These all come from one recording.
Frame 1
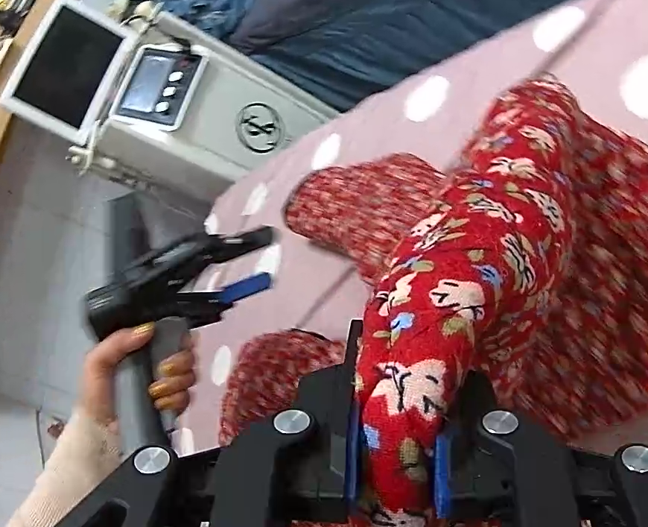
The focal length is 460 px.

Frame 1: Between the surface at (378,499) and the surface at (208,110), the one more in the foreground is the surface at (378,499).
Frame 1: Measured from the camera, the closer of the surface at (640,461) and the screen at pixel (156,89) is the surface at (640,461).
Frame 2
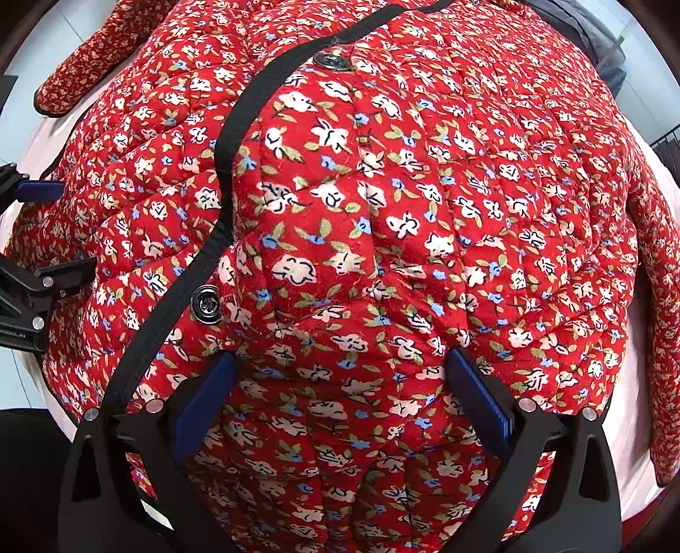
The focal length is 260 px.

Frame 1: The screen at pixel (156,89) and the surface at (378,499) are one thousand two hundred forty-nine millimetres apart.
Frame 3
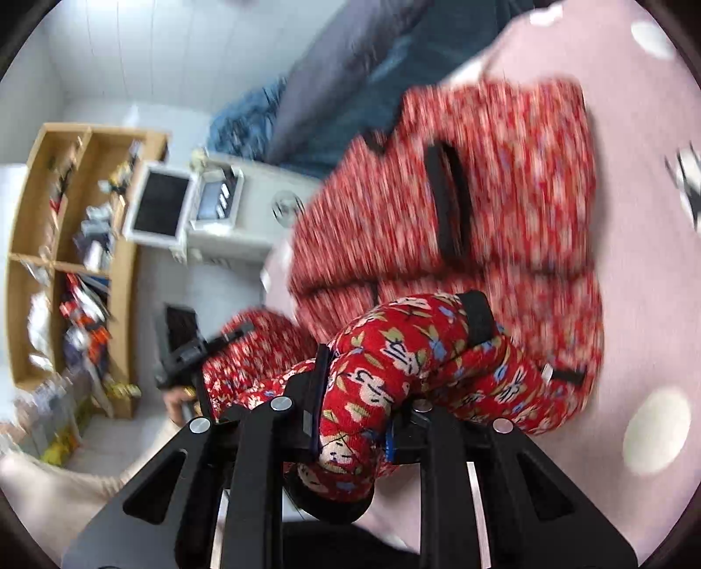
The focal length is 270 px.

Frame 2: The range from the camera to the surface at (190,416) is sixty-seven millimetres.
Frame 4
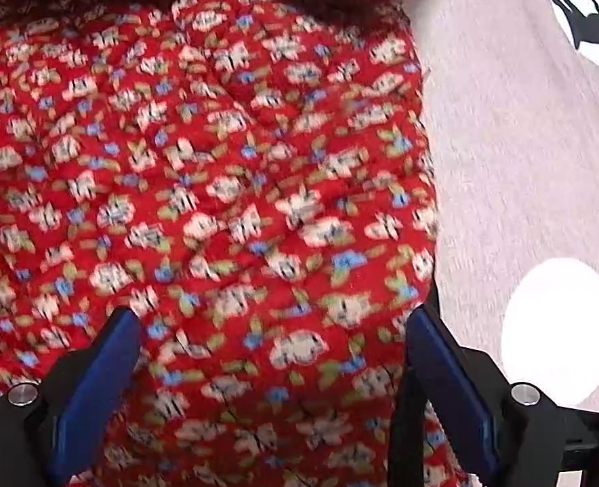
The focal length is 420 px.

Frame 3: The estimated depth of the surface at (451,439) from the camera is sixty-five millimetres.
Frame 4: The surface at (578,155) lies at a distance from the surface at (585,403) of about one hundred thirty millimetres.
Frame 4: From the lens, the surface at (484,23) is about one hundred ninety-one millimetres away.
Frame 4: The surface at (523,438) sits sixty-seven millimetres from the camera.
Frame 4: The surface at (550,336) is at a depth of one hundred seventy-four millimetres.
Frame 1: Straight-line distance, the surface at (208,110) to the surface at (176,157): one hundred fifty-nine millimetres.
